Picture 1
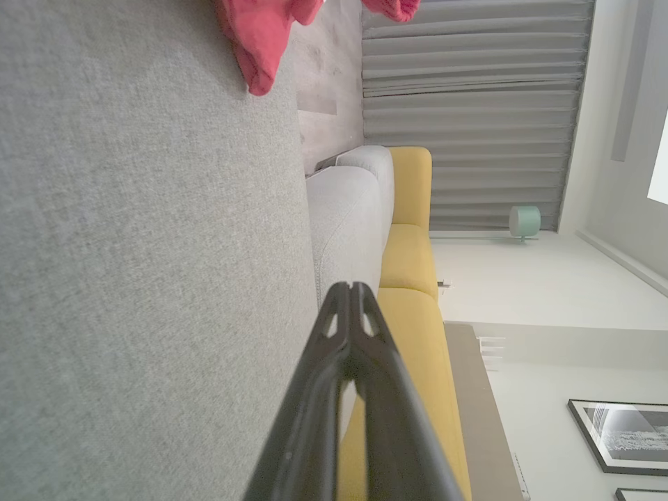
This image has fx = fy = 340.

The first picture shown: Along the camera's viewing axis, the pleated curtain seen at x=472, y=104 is 3.23 meters out.
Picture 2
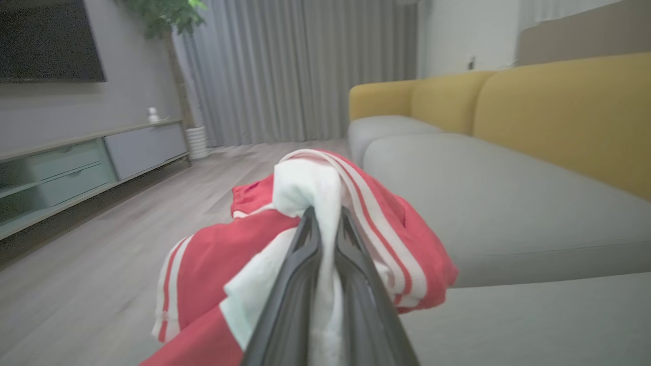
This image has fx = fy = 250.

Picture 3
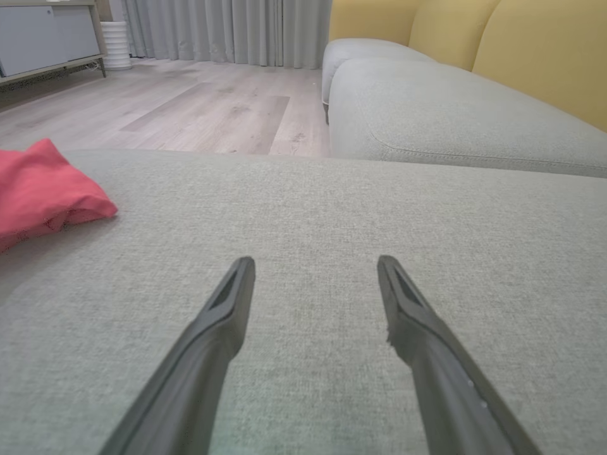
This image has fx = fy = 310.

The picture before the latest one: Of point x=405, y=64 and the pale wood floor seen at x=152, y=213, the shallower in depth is the pale wood floor seen at x=152, y=213.
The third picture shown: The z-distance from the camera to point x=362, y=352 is 0.13 meters.
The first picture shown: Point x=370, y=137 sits 3.45 meters from the camera.
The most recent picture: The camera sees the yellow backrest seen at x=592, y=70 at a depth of 0.72 meters.
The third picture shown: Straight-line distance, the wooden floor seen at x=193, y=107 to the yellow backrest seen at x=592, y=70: 1.78 meters.
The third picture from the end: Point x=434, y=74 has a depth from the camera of 3.20 meters.
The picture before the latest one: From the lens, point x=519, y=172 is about 0.70 meters away.
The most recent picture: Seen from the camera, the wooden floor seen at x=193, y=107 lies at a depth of 1.84 meters.
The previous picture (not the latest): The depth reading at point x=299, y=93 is 3.27 meters.
